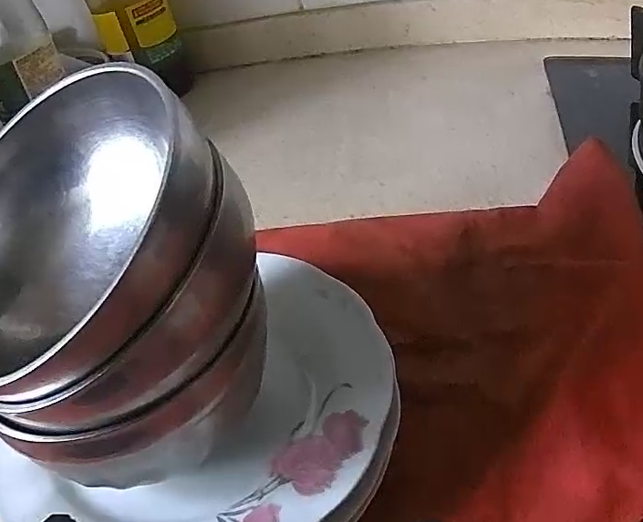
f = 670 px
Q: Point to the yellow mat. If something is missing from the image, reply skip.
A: skip
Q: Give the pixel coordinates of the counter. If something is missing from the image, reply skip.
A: (419, 140)
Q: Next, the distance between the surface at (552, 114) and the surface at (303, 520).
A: Around 34.4 centimetres, point to point.
